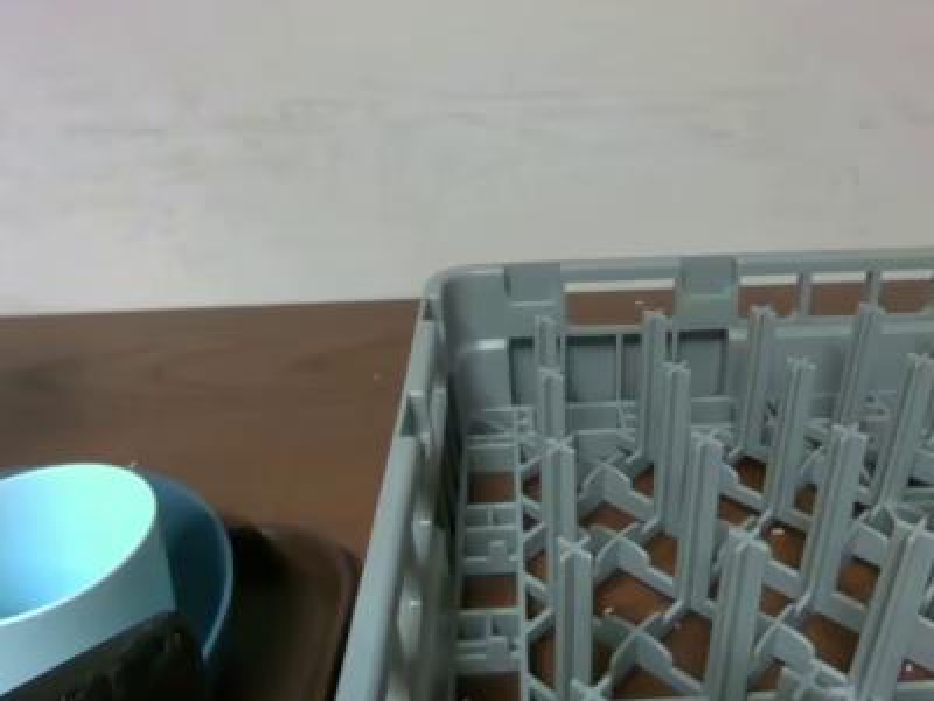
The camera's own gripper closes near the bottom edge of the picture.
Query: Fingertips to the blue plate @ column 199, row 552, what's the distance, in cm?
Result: It measures 25.0 cm.
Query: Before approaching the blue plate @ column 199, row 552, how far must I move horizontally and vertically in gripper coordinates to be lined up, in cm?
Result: The sideways and vertical offset from the gripper's axis to the blue plate @ column 199, row 552 is 14.2 cm left and 11.0 cm down.
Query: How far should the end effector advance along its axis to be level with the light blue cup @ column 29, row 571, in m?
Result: Estimated 0.145 m.
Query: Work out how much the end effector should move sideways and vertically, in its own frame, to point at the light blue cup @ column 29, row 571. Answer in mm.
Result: Move the gripper 189 mm left and 97 mm down.
